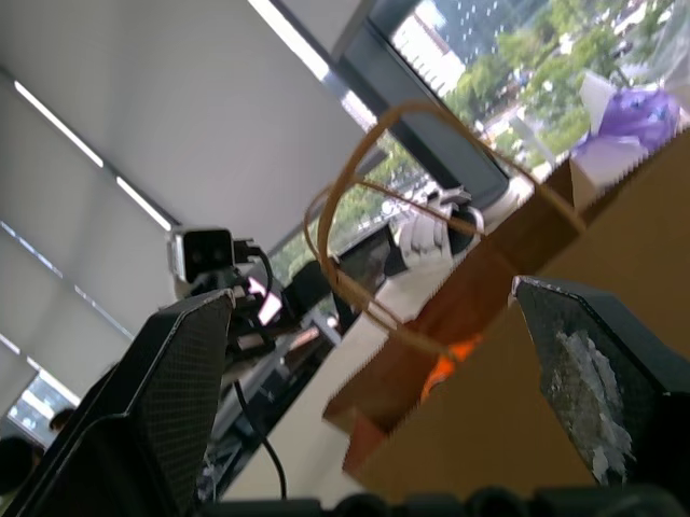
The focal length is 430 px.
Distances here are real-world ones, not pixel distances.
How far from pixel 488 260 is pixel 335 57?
77.1 centimetres

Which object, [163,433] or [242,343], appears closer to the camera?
[163,433]

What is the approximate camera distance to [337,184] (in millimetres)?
251

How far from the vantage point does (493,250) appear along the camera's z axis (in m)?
0.308

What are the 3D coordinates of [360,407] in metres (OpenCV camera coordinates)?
(0.017, 0.114, 0.332)

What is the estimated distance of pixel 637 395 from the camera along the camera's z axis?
2.51 inches

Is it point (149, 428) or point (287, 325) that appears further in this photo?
point (287, 325)

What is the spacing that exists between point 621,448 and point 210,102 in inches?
50.03

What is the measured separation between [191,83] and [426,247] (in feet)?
2.829

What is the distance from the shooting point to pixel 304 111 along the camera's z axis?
1101 mm

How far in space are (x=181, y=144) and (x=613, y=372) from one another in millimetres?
1403

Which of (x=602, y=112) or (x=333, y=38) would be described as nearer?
(x=602, y=112)

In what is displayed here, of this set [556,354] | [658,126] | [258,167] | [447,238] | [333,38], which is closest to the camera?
[556,354]

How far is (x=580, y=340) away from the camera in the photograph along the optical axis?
3.06 inches

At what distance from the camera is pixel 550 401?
0.091m

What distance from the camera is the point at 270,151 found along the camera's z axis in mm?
1208

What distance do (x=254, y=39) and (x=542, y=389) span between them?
1.120 metres

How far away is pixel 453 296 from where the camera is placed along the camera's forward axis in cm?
32.0

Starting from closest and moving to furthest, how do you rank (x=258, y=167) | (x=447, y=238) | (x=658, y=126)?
(x=658, y=126) → (x=447, y=238) → (x=258, y=167)

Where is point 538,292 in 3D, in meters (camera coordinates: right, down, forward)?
(0.044, 0.007, 0.094)

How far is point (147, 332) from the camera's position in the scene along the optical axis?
7.6 centimetres

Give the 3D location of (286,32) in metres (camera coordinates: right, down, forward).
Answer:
(-0.121, -0.526, 0.979)

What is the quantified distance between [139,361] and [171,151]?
1417 millimetres
